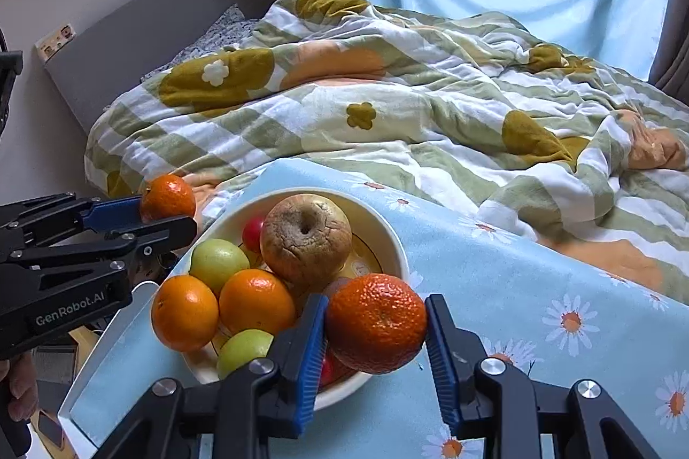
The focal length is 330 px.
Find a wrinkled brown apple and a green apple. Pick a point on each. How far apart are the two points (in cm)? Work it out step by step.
Wrinkled brown apple: at (306, 236), depth ≈ 23.8 cm
Green apple: at (219, 259), depth ≈ 24.4 cm
Difference in the image plane ≈ 7.8 cm
Depth difference = 24.4 - 23.8 = 0.6 cm
Straight-line distance = √(difference in the image plane² + depth difference²) = √(7.8² + 0.6²) = 7.8 cm
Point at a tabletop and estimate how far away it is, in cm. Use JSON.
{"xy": [560, 370], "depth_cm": 21.0}
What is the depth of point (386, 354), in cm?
10.1
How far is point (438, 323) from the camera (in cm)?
9.9
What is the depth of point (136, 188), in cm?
70.5
